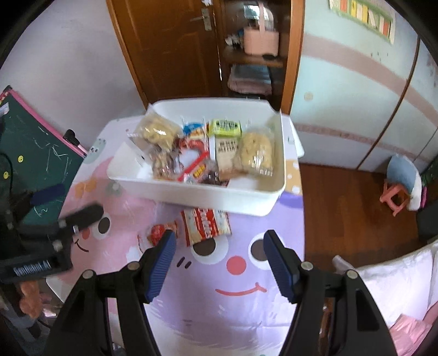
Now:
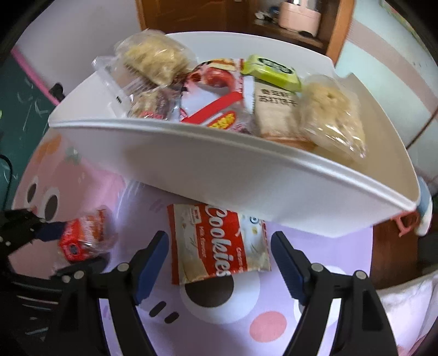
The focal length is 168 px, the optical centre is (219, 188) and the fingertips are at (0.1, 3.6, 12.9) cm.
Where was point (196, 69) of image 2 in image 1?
[183, 140]
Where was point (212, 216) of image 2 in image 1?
[201, 212]
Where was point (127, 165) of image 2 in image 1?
[160, 195]
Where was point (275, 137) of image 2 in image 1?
[224, 172]
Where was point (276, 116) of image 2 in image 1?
[226, 159]
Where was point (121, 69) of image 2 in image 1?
[140, 140]
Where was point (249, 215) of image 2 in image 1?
[217, 209]
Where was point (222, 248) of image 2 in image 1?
[206, 225]
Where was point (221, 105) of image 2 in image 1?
[198, 160]
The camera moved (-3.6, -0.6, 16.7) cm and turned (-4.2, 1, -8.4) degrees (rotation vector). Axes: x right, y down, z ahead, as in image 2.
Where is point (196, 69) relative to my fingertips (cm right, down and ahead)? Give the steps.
Match in image 1: (183, 140)
Lens distortion: too large to triangulate
Depth by eye ≈ 13.6 cm
Right of the camera ≈ -2.3 cm
Down from the camera ≈ -11.8 cm
From the fingertips = (right, down, depth) - fingertips = (-2.3, -11.8, 13.6) - (0.1, 3.6, 12.9) = (-2.4, -15.4, 0.7) cm
Would closing now pinch that exact spot? no
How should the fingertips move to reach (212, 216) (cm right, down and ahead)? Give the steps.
Match in image 1: (201, 212)
Lens distortion: small
Without the rotation = (201, 212) rotated by (4.2, -1, 8.4) degrees = (196, 197)
Shift in y = 197 - 216 = -19 px
Pixels from centre = 197 - 188 = 9 px
Depth = (focal length * move down - pixels from centre * move ahead) / shift = (168 * (-0.6) - 9 * 16.7) / (-19) = (-100.8 - 150.3) / (-19) = -251.1 / (-19) = 13.2 cm
Right of the camera = (x - centre x) * depth / focal length = (212 - 219) * 13.2 / 168 = -0.5 cm
Down from the camera = (y - centre y) * depth / focal length = (216 - 188) * 13.2 / 168 = 2.2 cm
From the fingertips = (right, down, depth) - fingertips = (-0.5, 2.2, 13.2) - (0.1, 3.6, 12.9) = (-0.6, -1.4, 0.3) cm
Would closing now pinch that exact spot? maybe
